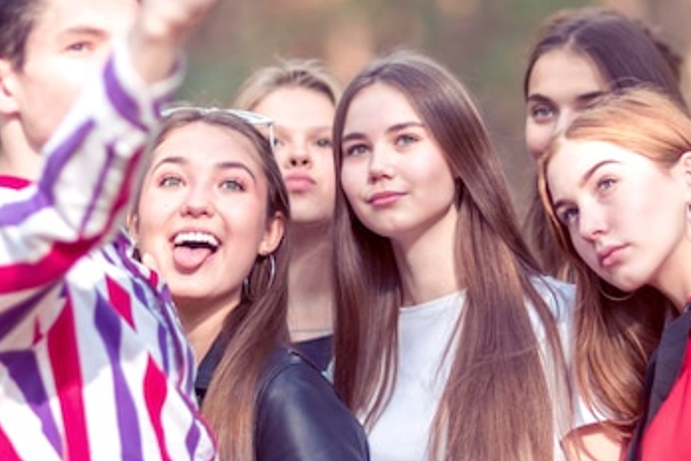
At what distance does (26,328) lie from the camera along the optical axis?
6.12 metres

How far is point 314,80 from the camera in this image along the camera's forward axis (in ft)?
39.5

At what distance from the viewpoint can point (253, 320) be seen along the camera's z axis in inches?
332

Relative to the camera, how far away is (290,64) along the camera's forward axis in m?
12.4

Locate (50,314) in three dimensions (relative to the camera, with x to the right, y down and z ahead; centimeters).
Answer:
(-49, 14, 619)

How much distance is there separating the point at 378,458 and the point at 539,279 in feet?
2.67

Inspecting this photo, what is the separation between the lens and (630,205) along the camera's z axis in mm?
8222

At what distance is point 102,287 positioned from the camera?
21.4ft

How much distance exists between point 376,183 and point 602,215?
125 centimetres

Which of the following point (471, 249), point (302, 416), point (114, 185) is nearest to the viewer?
point (114, 185)

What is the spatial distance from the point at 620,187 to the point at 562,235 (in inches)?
15.8

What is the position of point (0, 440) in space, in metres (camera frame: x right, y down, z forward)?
(-0.58, 0.35, 6.29)

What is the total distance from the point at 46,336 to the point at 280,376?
177 centimetres

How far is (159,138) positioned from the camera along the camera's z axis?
30.2ft

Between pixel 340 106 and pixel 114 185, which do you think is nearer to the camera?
pixel 114 185

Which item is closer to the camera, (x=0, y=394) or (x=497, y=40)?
(x=0, y=394)

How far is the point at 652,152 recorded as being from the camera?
329 inches

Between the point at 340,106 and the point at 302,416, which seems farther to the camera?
the point at 340,106

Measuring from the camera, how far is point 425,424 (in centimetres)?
885

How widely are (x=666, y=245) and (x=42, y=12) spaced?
6.86ft

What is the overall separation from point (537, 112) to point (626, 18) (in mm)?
469

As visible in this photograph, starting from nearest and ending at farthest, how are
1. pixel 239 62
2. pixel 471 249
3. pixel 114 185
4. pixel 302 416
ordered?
pixel 114 185 → pixel 302 416 → pixel 471 249 → pixel 239 62

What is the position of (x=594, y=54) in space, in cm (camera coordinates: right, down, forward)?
(71, -50, 1057)
